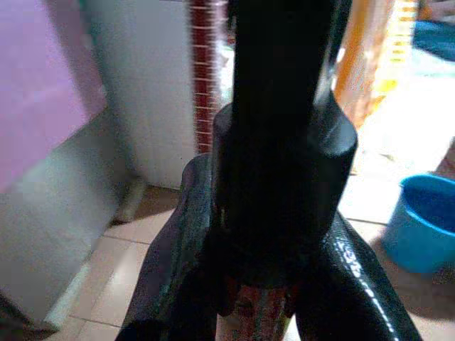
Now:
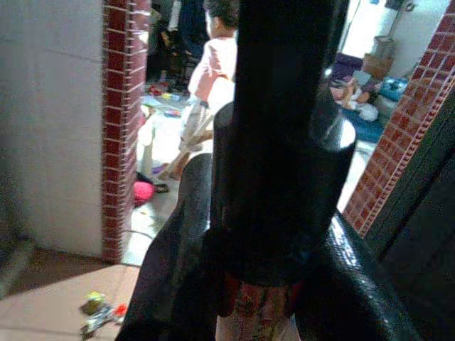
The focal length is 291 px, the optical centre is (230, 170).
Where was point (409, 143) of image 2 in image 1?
out of view
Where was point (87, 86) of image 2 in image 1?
[175, 27]
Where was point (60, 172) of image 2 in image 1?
[159, 116]
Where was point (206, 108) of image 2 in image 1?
hidden
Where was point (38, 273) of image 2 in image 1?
[151, 205]
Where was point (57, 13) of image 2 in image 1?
out of view
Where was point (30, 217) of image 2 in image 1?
[139, 158]
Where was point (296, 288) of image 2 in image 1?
on the gripper
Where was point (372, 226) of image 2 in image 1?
out of view
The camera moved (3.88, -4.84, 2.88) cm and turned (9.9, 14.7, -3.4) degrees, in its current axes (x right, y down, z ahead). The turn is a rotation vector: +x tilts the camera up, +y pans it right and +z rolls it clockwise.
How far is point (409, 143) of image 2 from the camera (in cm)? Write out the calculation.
Same point in image 1: out of view, so can't triangulate
Estimated depth ≈ 87.8 cm
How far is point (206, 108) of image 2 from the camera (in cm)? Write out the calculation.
Same point in image 1: hidden, so can't triangulate
Estimated depth ≈ 127.4 cm
